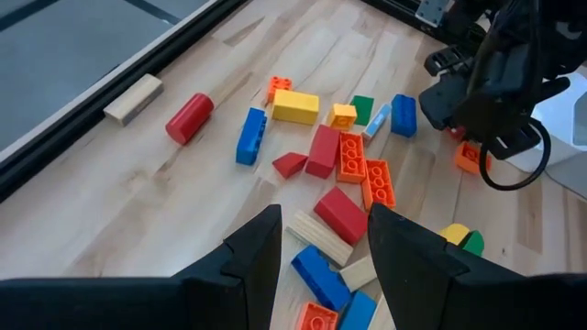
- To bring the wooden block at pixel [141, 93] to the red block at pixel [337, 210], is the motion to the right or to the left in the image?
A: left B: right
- B
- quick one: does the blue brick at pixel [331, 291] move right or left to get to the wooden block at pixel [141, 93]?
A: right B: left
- B
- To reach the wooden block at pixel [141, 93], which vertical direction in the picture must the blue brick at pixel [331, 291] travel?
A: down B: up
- B
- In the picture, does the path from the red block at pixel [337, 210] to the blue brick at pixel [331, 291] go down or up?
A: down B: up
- A
